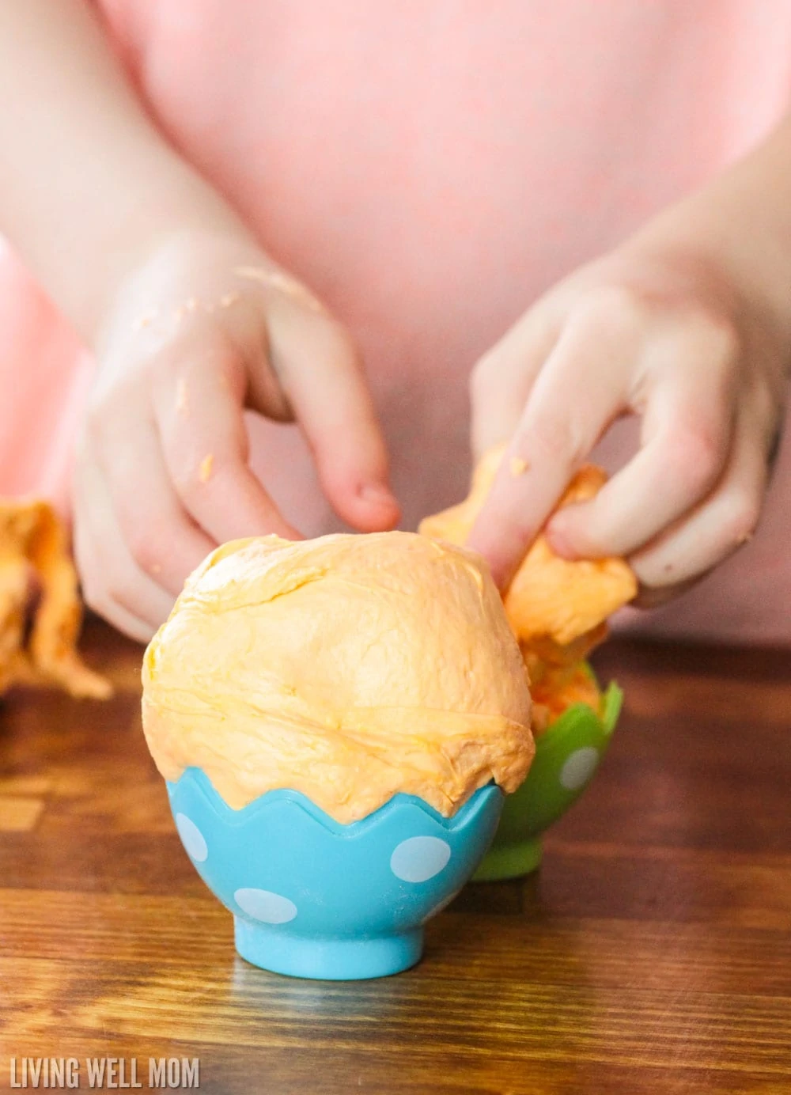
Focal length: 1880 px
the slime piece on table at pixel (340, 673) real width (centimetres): 7
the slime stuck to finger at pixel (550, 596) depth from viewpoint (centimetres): 42
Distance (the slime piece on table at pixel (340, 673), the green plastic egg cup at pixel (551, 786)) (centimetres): 7
